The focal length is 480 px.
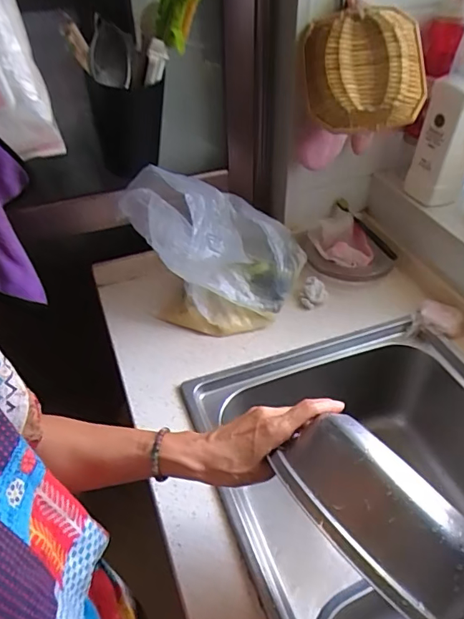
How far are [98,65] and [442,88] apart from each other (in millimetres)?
556

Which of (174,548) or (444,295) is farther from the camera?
(444,295)

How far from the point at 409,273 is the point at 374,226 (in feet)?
0.442

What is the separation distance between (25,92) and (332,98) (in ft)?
1.405

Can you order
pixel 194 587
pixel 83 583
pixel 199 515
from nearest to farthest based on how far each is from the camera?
pixel 83 583, pixel 194 587, pixel 199 515

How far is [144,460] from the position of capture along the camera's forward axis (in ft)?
1.439

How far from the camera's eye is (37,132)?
679 millimetres

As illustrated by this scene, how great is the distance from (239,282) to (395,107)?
0.365 meters

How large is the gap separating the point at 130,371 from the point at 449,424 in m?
0.502

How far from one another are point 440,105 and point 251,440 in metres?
0.672

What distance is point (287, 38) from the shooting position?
79.7 centimetres

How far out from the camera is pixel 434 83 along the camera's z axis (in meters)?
0.822

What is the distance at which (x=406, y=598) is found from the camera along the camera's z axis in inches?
13.18

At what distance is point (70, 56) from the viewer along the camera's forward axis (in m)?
0.691

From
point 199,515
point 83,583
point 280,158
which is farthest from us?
point 280,158

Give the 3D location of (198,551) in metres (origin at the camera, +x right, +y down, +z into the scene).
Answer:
(-0.041, 0.289, 0.576)

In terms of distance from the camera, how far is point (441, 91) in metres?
0.803

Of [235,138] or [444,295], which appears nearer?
[444,295]

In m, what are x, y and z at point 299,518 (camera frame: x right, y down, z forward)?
(0.113, 0.352, 0.811)

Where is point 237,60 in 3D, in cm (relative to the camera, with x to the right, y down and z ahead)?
(1.2, -48.5, 93.8)

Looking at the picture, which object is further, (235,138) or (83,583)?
(235,138)

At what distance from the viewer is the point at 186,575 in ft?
1.835

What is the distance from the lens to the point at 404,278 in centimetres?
92.4
